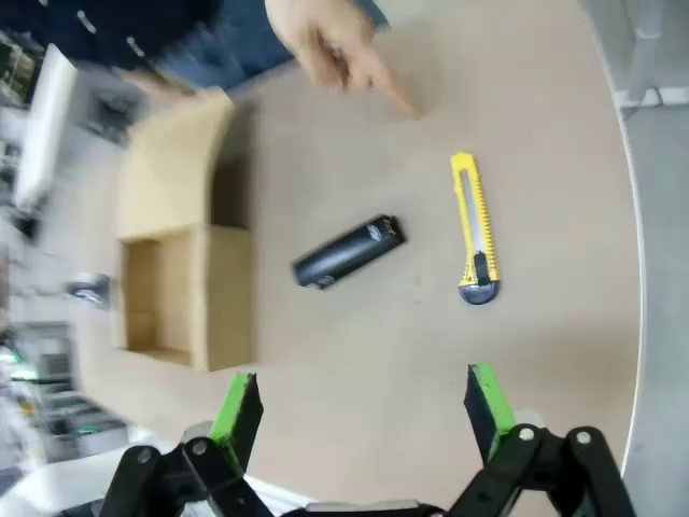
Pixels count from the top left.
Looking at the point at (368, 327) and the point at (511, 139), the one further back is the point at (368, 327).
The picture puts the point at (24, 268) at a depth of 3.97 m.
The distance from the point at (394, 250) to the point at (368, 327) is 0.09 m.
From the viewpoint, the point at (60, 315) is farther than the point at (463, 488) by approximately 2.35 m.
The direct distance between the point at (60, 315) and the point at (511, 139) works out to 3.55 m.
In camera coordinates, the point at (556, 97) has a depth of 0.32 m.
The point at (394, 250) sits 0.41 m from the camera.
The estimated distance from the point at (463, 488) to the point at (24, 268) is 5.71 m.
